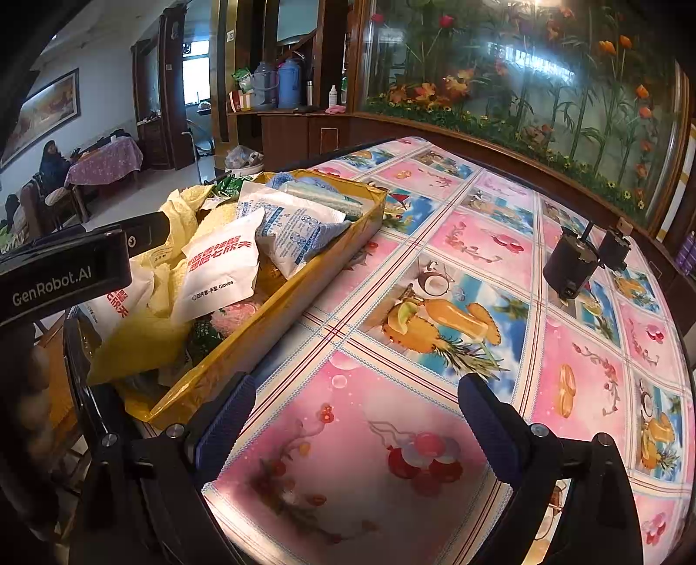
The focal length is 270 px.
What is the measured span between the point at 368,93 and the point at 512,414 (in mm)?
1663

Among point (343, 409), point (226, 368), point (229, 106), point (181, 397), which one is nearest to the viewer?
point (181, 397)

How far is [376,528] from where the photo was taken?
10.2cm

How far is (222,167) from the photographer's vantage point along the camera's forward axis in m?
1.915

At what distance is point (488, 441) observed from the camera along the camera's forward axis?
0.075 metres

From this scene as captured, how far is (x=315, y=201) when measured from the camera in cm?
20.9

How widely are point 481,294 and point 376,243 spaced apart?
0.119m

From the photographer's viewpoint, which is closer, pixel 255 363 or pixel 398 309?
pixel 255 363

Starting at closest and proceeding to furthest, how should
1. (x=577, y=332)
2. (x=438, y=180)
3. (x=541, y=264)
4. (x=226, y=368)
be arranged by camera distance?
1. (x=226, y=368)
2. (x=577, y=332)
3. (x=541, y=264)
4. (x=438, y=180)

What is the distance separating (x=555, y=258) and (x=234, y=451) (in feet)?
1.152

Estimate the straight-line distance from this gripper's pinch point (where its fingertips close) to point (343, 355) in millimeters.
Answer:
51

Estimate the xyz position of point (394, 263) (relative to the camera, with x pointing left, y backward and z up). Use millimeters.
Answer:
(-38, -255, 35)

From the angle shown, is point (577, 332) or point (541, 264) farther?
point (541, 264)

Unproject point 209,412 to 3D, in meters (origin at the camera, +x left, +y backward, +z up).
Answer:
(0.050, -0.076, -0.039)

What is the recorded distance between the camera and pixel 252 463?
4.80 inches

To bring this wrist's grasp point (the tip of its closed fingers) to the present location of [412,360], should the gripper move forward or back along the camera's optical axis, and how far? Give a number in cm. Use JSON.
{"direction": "forward", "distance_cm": 5.1}

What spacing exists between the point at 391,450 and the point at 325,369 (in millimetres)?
68

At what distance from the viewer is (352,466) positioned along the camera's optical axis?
0.419ft

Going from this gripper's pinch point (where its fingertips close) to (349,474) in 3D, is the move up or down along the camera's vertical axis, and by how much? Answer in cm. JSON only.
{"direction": "down", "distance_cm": 6.0}

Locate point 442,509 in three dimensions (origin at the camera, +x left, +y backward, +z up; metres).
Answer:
(-0.049, -0.109, -0.117)

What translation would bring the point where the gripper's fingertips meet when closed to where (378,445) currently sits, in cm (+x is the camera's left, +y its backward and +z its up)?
(-1.2, -0.8, -4.8)

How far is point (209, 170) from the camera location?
239.2 cm

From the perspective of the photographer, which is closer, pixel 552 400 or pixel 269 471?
pixel 269 471

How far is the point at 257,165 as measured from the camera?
1651mm

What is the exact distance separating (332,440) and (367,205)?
241mm

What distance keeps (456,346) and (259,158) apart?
1956 mm

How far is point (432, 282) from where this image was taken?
24.0 cm
